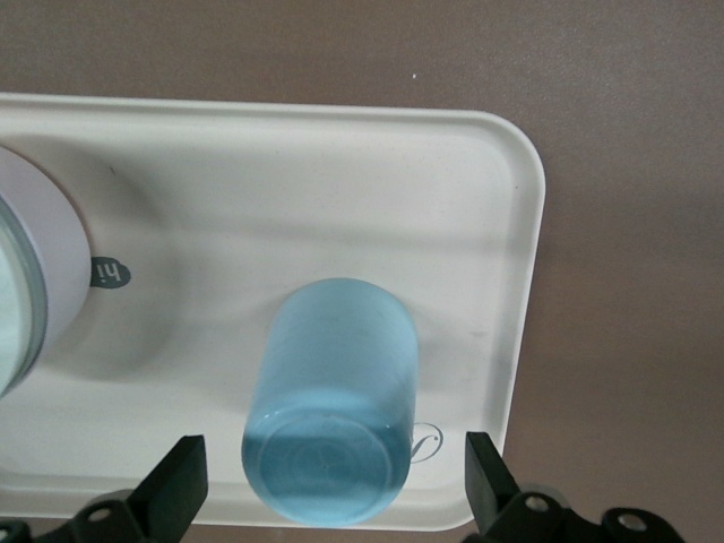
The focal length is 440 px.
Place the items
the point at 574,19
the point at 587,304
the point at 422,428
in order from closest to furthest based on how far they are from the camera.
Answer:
the point at 574,19, the point at 587,304, the point at 422,428

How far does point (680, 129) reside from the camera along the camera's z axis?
18.8cm

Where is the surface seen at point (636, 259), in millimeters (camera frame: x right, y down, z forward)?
(128, -8, 206)

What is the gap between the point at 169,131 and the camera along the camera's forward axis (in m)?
0.189

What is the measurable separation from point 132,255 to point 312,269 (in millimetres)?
85

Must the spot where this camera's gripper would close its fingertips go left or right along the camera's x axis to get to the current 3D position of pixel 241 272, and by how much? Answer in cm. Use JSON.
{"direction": "left", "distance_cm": 4.9}

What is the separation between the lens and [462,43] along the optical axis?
178 mm

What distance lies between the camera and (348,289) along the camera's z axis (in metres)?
0.201

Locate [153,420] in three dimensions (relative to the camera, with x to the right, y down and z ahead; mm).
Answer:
(-115, 78, 236)

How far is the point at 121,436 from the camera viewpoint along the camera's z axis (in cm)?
23.9

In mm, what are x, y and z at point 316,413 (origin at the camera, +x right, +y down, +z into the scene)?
(-15, 41, 131)

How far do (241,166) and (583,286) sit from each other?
169 mm

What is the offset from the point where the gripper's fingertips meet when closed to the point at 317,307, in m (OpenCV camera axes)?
(-0.010, -0.049, 0.024)

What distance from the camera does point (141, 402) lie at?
0.232 meters

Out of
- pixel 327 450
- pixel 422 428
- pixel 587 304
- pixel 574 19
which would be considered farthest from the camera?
pixel 422 428

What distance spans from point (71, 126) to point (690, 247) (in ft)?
0.934

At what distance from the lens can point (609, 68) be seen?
0.592 feet

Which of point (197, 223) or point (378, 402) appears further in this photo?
point (197, 223)

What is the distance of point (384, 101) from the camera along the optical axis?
0.185m

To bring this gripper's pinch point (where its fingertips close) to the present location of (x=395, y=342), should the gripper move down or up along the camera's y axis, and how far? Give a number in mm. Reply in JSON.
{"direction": "up", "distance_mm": 35}

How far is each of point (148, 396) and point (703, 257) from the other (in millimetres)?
285

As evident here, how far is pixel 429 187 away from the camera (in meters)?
0.195

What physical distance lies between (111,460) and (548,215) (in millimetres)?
266

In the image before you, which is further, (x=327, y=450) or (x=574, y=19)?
(x=574, y=19)

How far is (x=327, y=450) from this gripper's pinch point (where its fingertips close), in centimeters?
3.4

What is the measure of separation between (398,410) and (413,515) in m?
0.145

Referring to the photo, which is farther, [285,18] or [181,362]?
[181,362]
